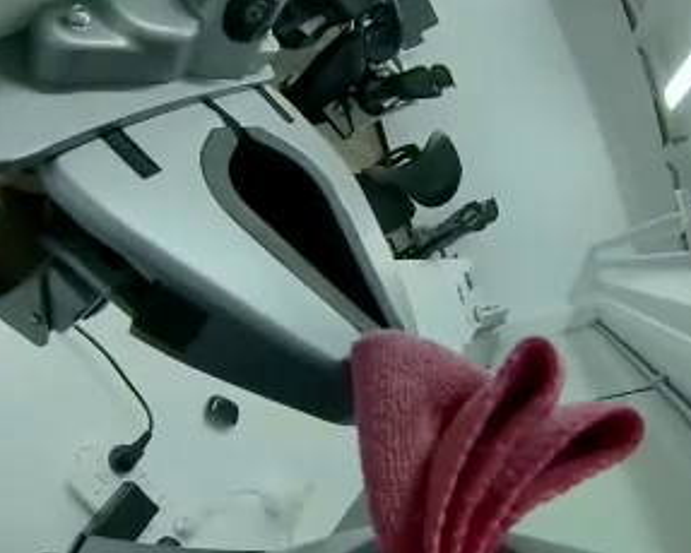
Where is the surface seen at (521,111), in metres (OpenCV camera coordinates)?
(1.801, -1.870, 3.600)

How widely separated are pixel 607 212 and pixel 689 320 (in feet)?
8.54

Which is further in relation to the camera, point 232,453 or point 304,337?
point 232,453

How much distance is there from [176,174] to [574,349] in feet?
9.41

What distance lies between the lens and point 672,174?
3070 millimetres

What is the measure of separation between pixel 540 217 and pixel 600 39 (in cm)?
228.9

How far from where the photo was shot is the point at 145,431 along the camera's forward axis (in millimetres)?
464

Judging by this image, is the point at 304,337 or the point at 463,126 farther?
the point at 463,126

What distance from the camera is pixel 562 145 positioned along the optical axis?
3.48 metres

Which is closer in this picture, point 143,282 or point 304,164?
point 143,282

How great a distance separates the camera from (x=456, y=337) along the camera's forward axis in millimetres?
2176

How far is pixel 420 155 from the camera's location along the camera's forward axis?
78.6cm

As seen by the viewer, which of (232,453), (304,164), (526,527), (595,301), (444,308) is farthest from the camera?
(595,301)

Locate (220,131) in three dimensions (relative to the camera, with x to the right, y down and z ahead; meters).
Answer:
(-0.034, -0.039, 0.099)

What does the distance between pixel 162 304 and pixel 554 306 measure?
3.99m

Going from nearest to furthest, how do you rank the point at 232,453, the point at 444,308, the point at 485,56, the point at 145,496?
the point at 145,496, the point at 232,453, the point at 444,308, the point at 485,56

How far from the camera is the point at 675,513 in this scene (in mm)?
524

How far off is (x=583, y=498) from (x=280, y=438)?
86.0 cm

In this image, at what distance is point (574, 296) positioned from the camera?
348.2cm

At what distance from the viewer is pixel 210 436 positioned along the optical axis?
1.874ft

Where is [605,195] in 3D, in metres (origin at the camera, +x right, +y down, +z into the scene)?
(2.737, -1.004, 3.349)

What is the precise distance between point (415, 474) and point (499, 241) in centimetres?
401.0

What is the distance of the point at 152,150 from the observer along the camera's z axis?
8.0cm
